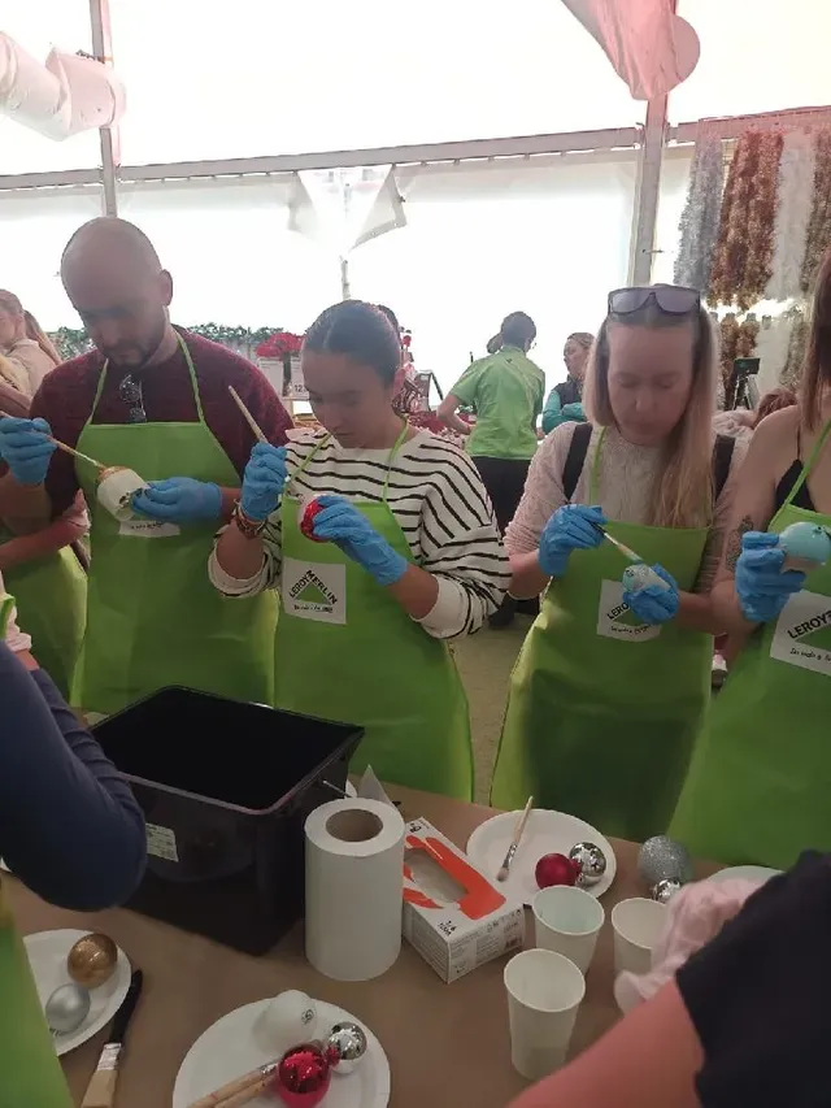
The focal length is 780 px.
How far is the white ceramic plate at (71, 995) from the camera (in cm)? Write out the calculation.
Opposite edges: (40, 932), (76, 1050)
Real span ≈ 15.6 cm
Apparent span = sqrt((76 - 40)^2 + (1050 - 932)^2) = 123 px
Depth = focal length * real span / apparent span = 780 * 15.6 / 123 = 98.9 cm
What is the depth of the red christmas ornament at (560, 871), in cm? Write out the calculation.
Opposite edges: (534, 871), (580, 871)
Real span ≈ 6.8 cm
Apparent span = 580 - 534 = 46 px
Depth = focal length * real span / apparent span = 780 * 6.8 / 46 = 115.3 cm
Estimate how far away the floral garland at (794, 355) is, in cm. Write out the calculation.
Opposite edges: (803, 311), (787, 386)
Real span ≈ 38.5 cm
Apparent span = sqrt((803 - 787)^2 + (386 - 311)^2) = 77 px
Depth = focal length * real span / apparent span = 780 * 38.5 / 77 = 390.0 cm
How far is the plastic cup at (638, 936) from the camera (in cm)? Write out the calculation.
Opposite edges: (638, 897), (638, 973)
Real span ≈ 9.8 cm
Apparent span = 973 - 897 = 76 px
Depth = focal length * real span / apparent span = 780 * 9.8 / 76 = 100.6 cm
